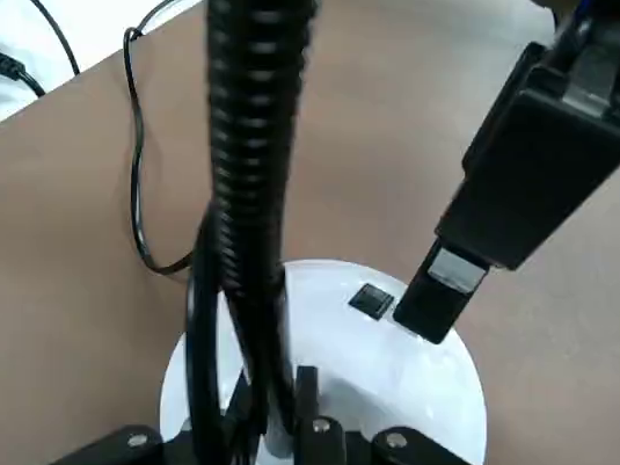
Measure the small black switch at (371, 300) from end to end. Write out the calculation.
True size ~ 1.7 cm
Opposite edges: (357, 292), (386, 309)
Apparent size = sqrt((386 - 357)**2 + (309 - 292)**2) = 34 px
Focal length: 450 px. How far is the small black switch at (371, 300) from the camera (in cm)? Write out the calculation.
Distance from the camera = focal length * true size / apparent size = 450 * 1.7 / 34 = 22.5 cm
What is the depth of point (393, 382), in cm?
20.1
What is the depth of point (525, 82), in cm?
9.5
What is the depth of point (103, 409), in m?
0.195
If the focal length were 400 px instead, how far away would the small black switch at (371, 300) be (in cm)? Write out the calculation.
Distance from the camera = focal length * true size / apparent size = 400 * 1.7 / 34 = 20.0 cm
